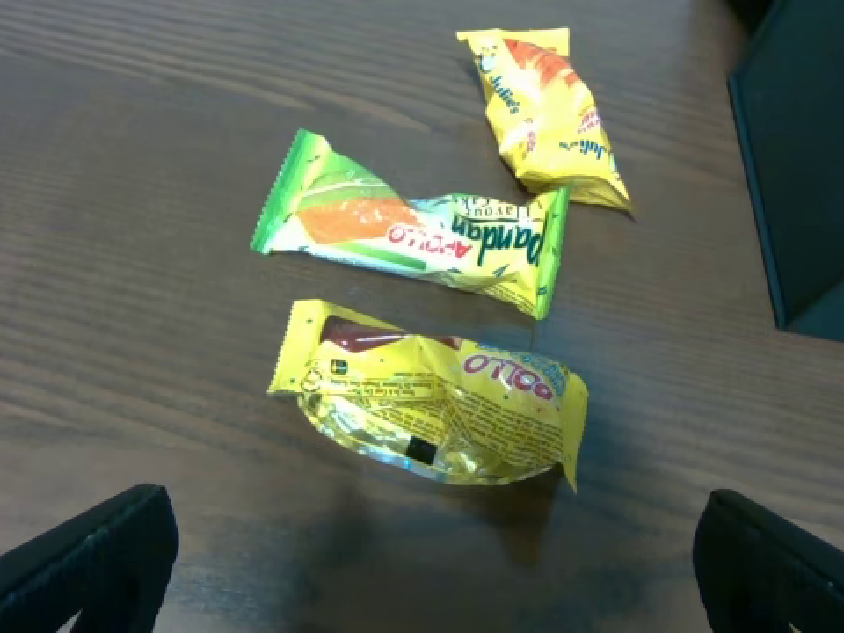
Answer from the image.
Input: tcp to the crinkled yellow snack packet near x=554, y=146 along the approach axis, how far
[mm] Roughly is fine. Leave out the unit.
Output: 192
Input: In this picture, the green-and-orange packet near x=472, y=243 is left of the gripper or right?
Output: right
Input: Is the crinkled yellow snack packet near x=554, y=146 on the left or right of the gripper as seen in the photo?
Output: right
Input: From the wrist camera's point of view, how high or low is the crinkled yellow snack packet near x=554, y=146 relative to the gripper's aim in mm? Roughly is fine.
Output: 28 up
Input: Still short of the green-and-orange packet near x=472, y=243 after the jaws advance 100 millimeters straight ahead?
Output: yes
